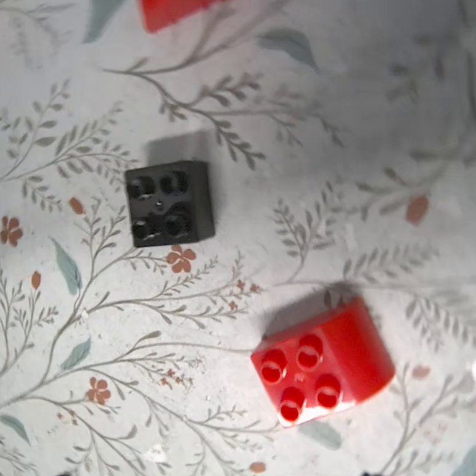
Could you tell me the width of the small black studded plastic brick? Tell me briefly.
It's about 0.036 meters across.
